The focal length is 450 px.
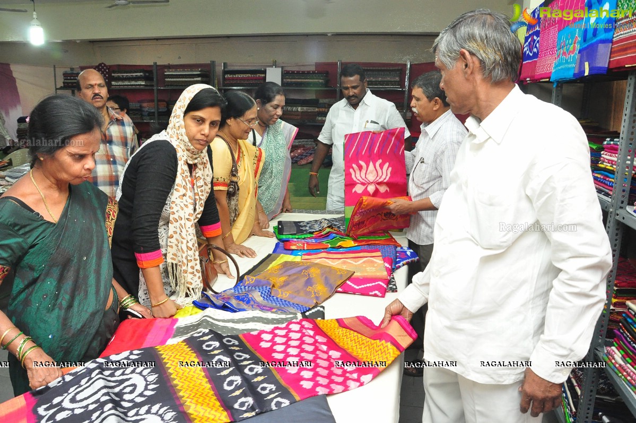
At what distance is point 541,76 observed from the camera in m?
2.47

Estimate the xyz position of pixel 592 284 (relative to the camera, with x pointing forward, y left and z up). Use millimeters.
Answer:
(1095, -668, -178)

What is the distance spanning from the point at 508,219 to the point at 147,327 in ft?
4.10

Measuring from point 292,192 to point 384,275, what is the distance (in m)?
3.64

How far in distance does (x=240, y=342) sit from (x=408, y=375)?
5.75 ft

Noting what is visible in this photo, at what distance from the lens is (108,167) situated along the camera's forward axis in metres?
3.20

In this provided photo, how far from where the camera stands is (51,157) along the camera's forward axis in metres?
1.33

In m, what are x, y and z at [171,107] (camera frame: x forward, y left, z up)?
(6.94, 2.27, 1.61)

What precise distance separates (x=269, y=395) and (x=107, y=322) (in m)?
0.68

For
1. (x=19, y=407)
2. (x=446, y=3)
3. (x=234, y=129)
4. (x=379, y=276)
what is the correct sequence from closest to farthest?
(x=19, y=407) < (x=379, y=276) < (x=234, y=129) < (x=446, y=3)

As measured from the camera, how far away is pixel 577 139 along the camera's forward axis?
3.64 ft

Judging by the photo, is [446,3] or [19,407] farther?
[446,3]

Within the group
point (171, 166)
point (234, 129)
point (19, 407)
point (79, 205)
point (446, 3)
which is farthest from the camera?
point (446, 3)

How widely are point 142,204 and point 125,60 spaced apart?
6641 millimetres

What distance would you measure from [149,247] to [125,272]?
261 mm

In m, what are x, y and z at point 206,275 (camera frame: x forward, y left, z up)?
(2.14, 0.53, -0.30)

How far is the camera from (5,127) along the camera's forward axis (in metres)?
7.61

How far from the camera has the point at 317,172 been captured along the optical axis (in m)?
4.07

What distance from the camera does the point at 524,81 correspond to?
9.38ft

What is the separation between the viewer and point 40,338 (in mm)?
1361

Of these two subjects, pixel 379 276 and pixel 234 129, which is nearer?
pixel 379 276

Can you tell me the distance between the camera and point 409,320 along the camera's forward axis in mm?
1640
